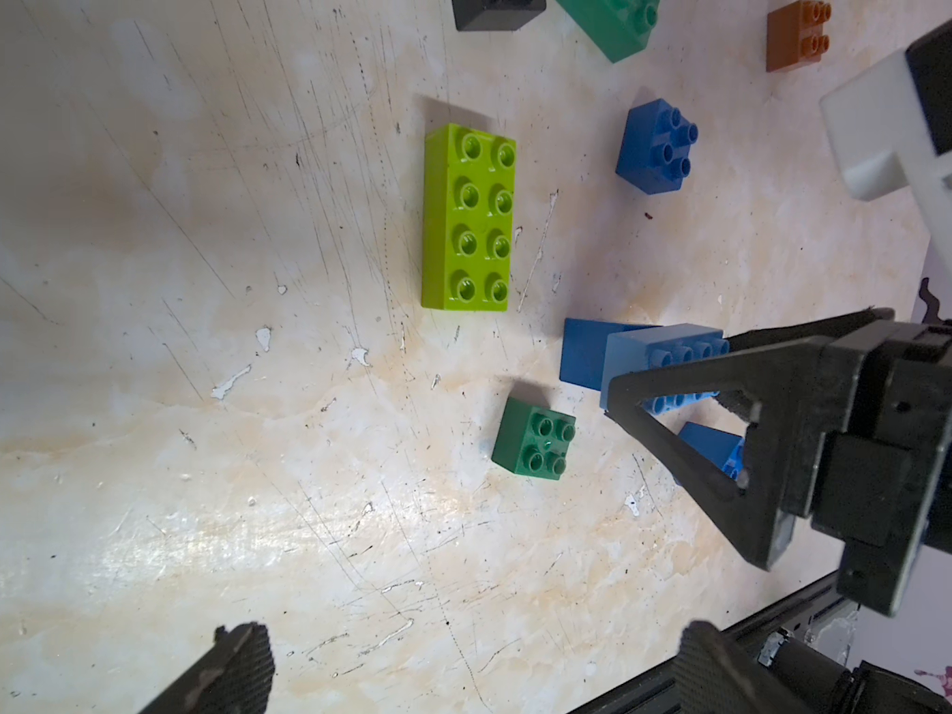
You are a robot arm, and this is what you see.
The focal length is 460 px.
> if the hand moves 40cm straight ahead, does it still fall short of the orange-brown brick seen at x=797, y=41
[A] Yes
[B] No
[B] No
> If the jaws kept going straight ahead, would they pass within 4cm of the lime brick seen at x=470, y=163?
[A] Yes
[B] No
[B] No
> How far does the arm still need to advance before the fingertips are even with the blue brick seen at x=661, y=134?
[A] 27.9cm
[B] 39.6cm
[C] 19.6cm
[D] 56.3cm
[C] 19.6cm
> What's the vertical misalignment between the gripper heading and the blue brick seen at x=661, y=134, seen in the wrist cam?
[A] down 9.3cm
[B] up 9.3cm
[B] up 9.3cm
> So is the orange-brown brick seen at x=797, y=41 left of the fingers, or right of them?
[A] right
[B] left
[A] right
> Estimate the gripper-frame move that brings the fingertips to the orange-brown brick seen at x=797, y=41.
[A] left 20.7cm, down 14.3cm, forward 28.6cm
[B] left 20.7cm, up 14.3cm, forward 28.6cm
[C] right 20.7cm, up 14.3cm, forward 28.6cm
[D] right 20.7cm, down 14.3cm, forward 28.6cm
[C] right 20.7cm, up 14.3cm, forward 28.6cm
